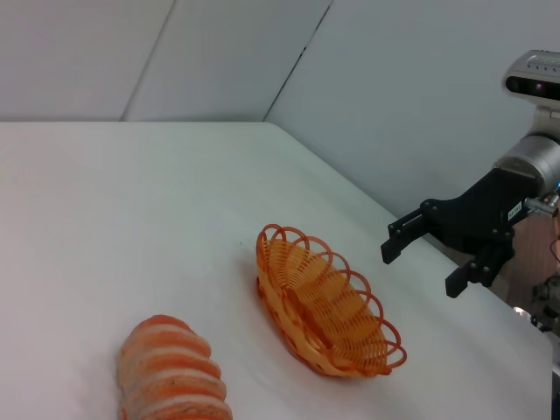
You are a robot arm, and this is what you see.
Query: 40 cm: is pixel (x=350, y=103) farther than that from the camera? Reply YES or NO.
Result: YES
Query: How far away does pixel (x=208, y=318) sit from the point where this was shot? Use centimeters. Just the number.
Result: 42.9
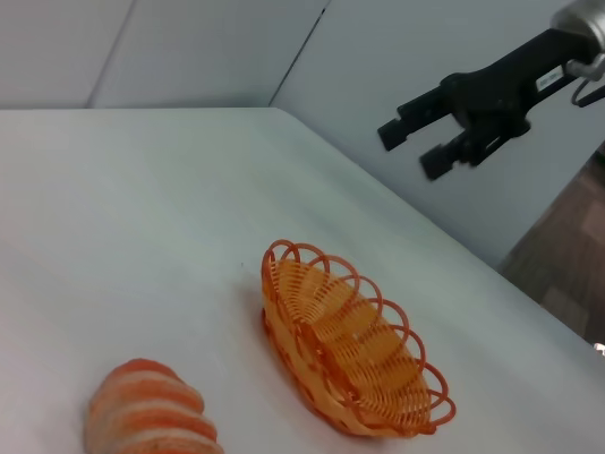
Query: 53 cm: is pixel (x=562, y=367) farther than that from the camera? Reply YES or NO.
Result: YES
Query: How far away does pixel (x=392, y=419) sit from the point where this was shot? Use centimeters. Just the number.
Result: 43.8
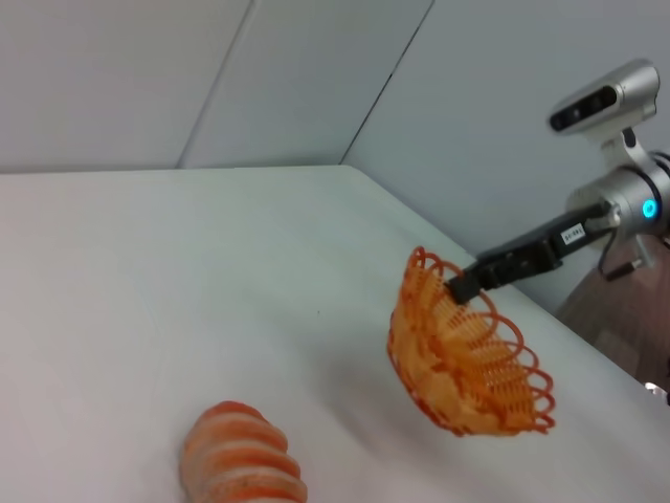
Query: 34 cm: is pixel (x=255, y=276) farther than that from the camera? Reply YES or NO.
Result: YES
Query: How far away does pixel (x=155, y=162) sit from the point where this was shot? Use centimeters. Just the number.
Result: 62.5
